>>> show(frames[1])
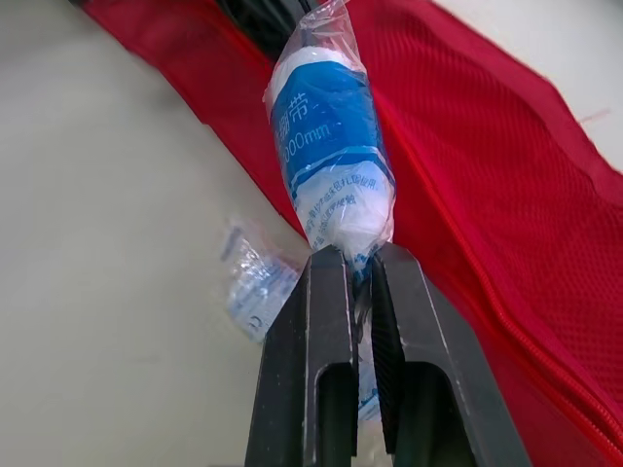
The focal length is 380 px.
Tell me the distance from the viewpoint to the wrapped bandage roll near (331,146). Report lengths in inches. 4.2 in
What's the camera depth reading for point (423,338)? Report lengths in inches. 2.4 in
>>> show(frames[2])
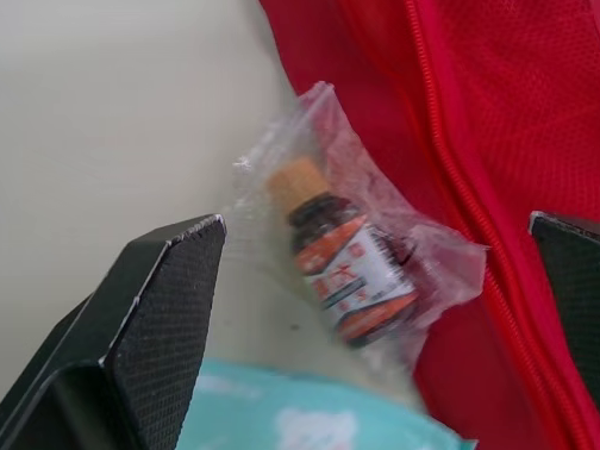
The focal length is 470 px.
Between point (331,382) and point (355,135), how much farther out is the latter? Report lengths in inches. 1.3 in
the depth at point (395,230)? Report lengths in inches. 6.3 in
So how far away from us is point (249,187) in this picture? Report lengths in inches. 6.8 in
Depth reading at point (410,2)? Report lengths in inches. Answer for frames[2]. 7.1 in
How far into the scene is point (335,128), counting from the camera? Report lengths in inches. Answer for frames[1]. 4.3 in
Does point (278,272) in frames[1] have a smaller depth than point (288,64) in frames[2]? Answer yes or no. Yes
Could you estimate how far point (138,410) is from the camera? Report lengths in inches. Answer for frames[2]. 2.5 in
